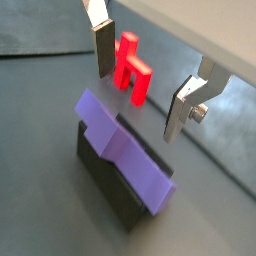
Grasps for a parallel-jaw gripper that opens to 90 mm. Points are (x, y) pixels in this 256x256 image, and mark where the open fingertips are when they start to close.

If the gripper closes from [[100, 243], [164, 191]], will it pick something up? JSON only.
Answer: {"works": false, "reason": "off_balance"}

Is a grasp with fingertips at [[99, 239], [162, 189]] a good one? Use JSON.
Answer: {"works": false, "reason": "off_balance"}

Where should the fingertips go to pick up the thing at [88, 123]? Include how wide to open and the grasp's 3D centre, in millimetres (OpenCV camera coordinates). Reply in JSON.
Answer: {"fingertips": [[76, 147], [131, 135]], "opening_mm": 72, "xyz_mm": [-22, 10, 186]}

